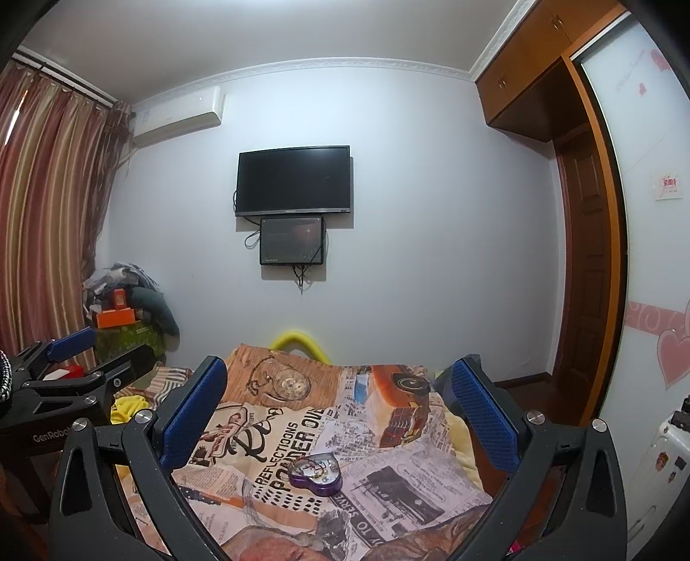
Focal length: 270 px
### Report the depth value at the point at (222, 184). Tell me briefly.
The point at (222, 184) lies at roughly 1.637 m from the camera.

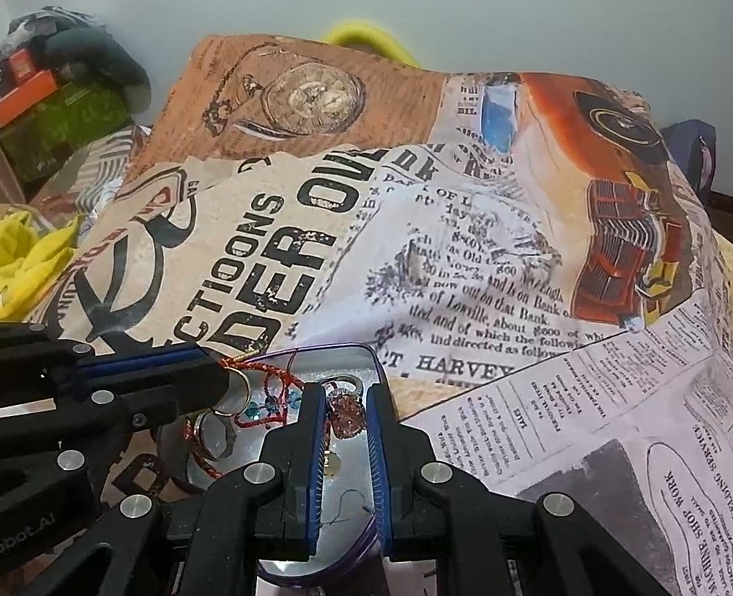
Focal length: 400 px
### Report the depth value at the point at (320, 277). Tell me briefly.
The point at (320, 277) lies at roughly 0.226 m from the camera.

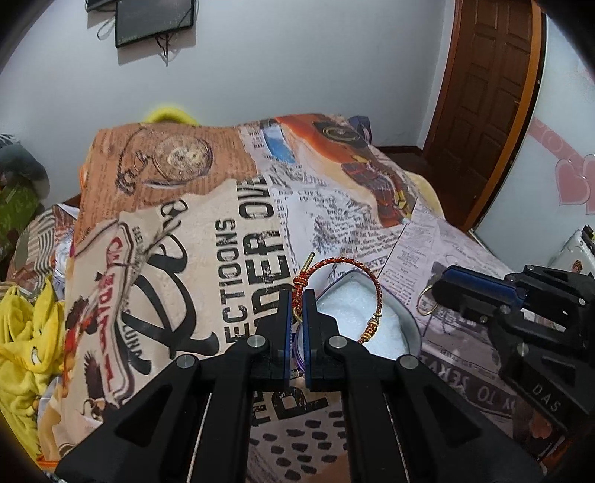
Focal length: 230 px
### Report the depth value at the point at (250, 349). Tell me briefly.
The point at (250, 349) lies at roughly 0.074 m from the camera.

